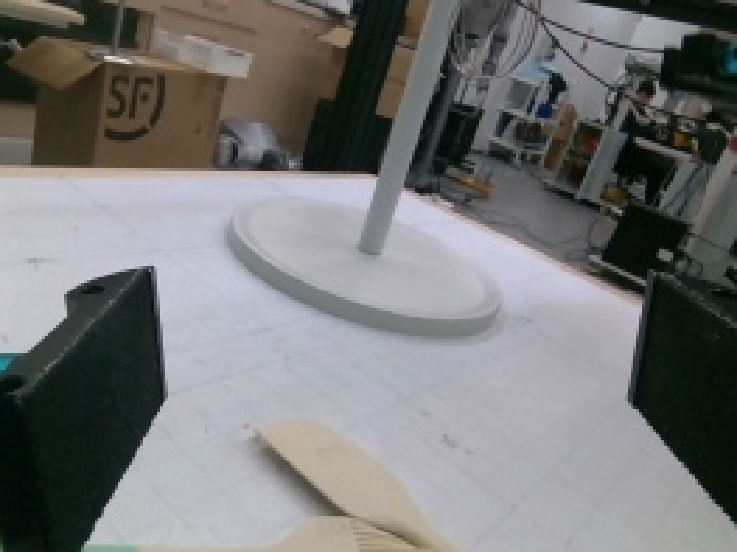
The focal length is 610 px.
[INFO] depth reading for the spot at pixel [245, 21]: 2.92 meters
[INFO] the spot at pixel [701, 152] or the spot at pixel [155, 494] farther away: The spot at pixel [701, 152]
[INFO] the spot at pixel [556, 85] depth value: 4.67 meters
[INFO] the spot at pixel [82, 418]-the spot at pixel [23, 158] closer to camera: The spot at pixel [82, 418]
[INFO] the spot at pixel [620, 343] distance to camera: 0.48 meters
